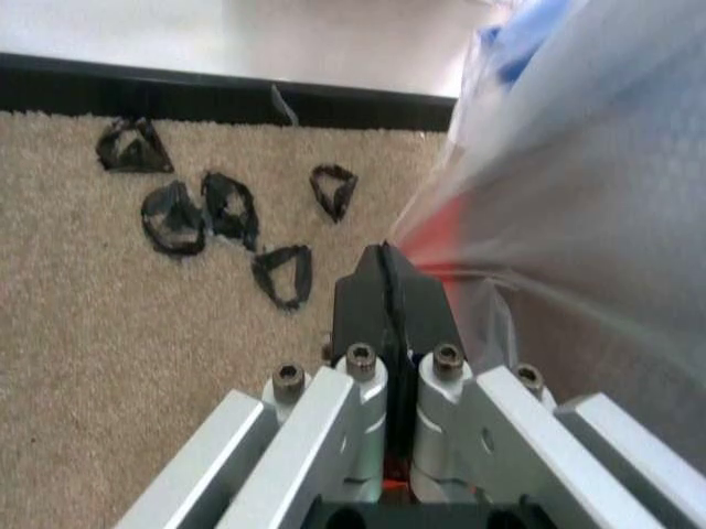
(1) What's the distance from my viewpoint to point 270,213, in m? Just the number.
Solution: 0.409
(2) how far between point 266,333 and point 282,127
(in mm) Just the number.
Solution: 199
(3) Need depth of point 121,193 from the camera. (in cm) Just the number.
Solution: 35.5
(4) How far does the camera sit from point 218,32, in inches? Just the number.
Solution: 13.4
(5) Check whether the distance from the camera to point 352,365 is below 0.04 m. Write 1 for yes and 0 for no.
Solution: 0
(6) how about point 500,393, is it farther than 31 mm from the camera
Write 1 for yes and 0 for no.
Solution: 1
